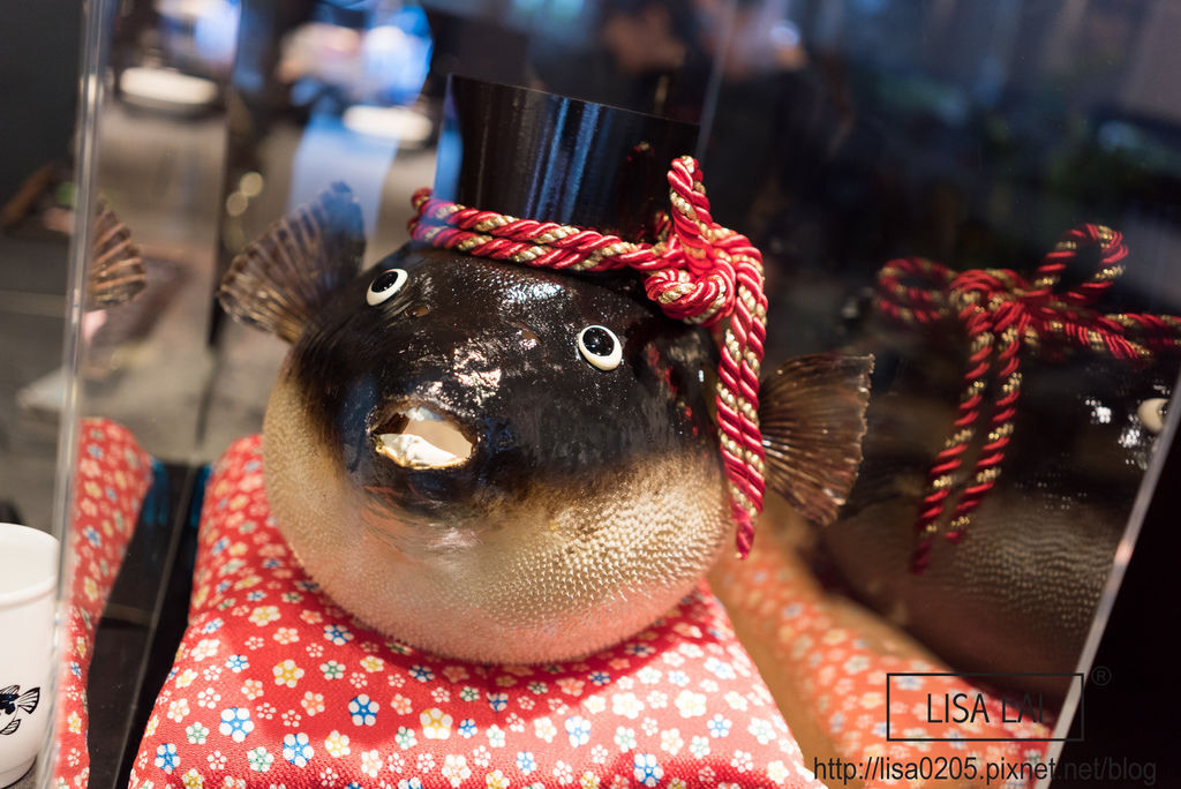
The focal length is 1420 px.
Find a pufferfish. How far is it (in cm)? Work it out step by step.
Position in the image: (506, 440)
Endpoints: (228, 312), (828, 515)
Size in the image = √((828 − 228)² + (515 − 312)²) = 633 px
Physical size ≈ 23.4 cm
Distance = focal length × physical size / size in the image = 1420 × 23.4 / 633 = 52.5 cm
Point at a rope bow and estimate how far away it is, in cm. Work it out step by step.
Position in the image: (671, 280)
Endpoints: (420, 192), (756, 376)
Size in the image = √((756 − 420)² + (376 − 192)²) = 383 px
Physical size ≈ 14.9 cm
Distance = focal length × physical size / size in the image = 1420 × 14.9 / 383 = 55.2 cm
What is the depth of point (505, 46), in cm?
65.3
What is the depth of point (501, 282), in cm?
53.1
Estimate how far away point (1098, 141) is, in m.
0.569
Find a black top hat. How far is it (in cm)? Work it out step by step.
Position in the image: (555, 157)
Endpoints: (442, 138), (664, 177)
Size in the image = √((664 − 442)² + (177 − 138)²) = 225 px
Physical size ≈ 8.7 cm
Distance = focal length × physical size / size in the image = 1420 × 8.7 / 225 = 54.9 cm
